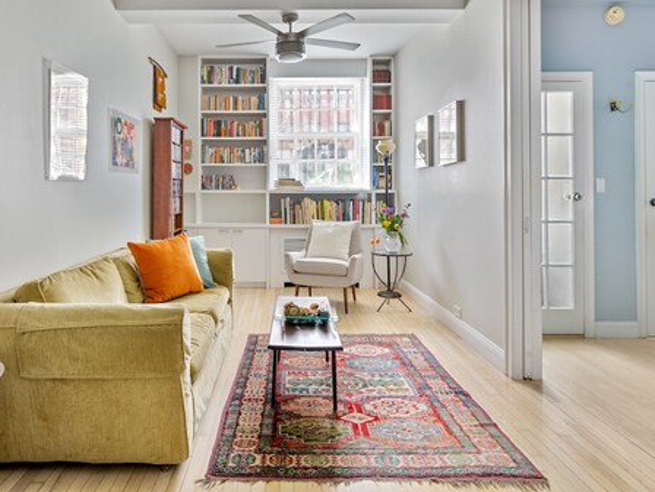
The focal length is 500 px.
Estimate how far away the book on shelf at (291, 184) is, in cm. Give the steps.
Endpoints: (274, 183), (303, 184)
Physical size ≈ 36.4 cm
Size in pixels = sqrt((303 - 274)^2 + (184 - 183)^2) = 29 px
Depth = focal length * physical size / size in pixels = 500 * 36.4 / 29 = 627.6 cm
